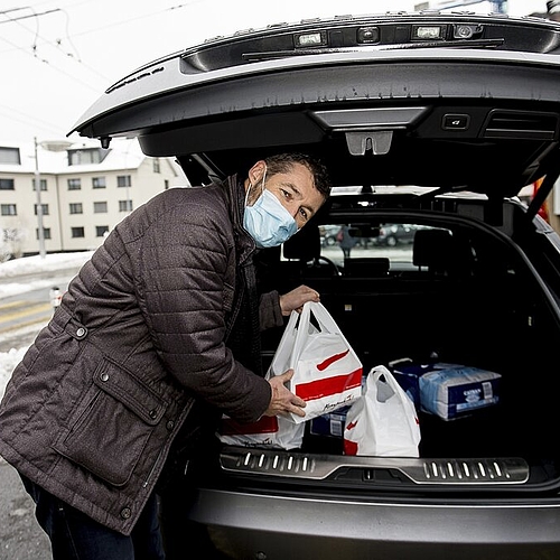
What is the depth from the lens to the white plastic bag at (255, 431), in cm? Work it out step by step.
Edges: (218, 428), (303, 434)
Physical size across the line of sight: about 32.2 cm
Apparent size = sqrt((303 - 218)^2 + (434 - 428)^2) = 85 px
Focal length: about 550 px
Distance from the camera = focal length * physical size / apparent size = 550 * 32.2 / 85 = 208.4 cm
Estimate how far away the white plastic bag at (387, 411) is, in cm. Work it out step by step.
Edges: (381, 365), (381, 457)
Physical size across the line of sight: about 34.2 cm
Apparent size = 457 - 365 = 92 px
Distance from the camera = focal length * physical size / apparent size = 550 * 34.2 / 92 = 204.5 cm
